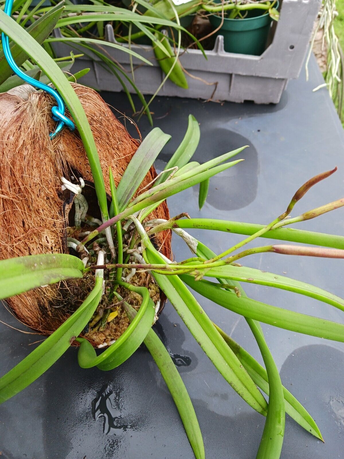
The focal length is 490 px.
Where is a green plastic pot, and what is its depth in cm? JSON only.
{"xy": [244, 32], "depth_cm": 73.5}
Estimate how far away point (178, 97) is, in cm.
81.0
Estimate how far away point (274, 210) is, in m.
0.67
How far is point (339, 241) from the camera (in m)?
0.39
